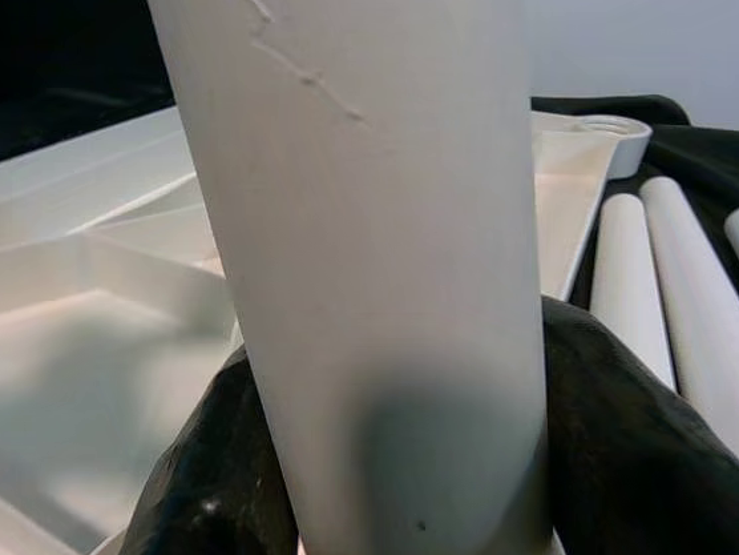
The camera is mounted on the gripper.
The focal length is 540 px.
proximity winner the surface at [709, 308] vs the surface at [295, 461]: the surface at [295, 461]
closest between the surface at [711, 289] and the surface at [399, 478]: the surface at [399, 478]
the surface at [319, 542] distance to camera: 6.9 cm
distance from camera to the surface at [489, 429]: 6.1 cm
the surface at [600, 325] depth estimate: 7.2 cm
